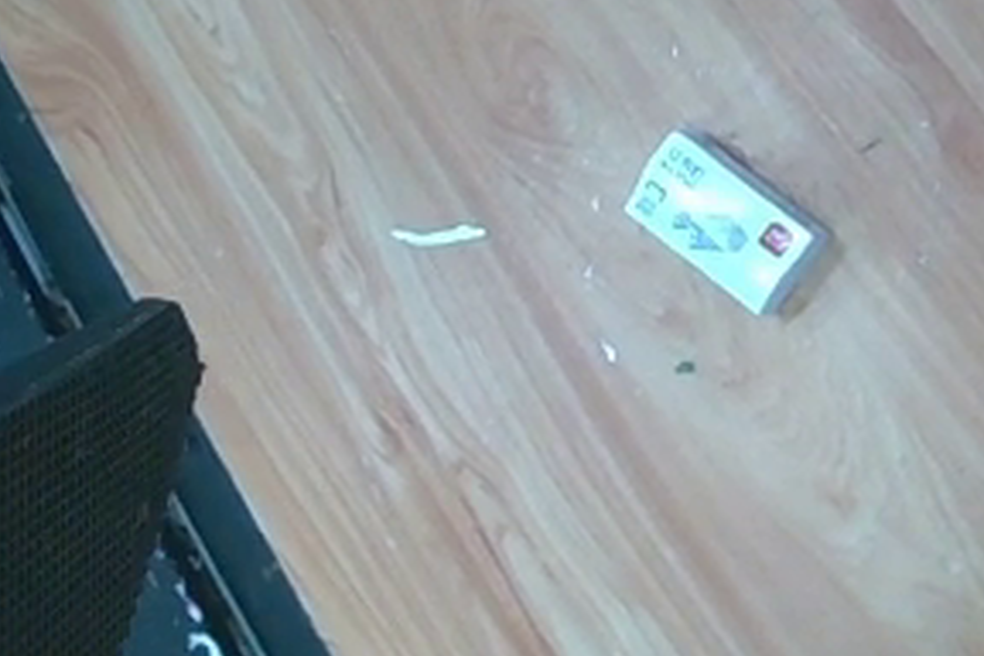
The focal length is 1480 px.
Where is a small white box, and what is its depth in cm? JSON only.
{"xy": [726, 220], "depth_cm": 43.5}
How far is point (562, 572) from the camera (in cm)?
45.8
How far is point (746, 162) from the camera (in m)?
0.454
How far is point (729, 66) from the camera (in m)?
0.460
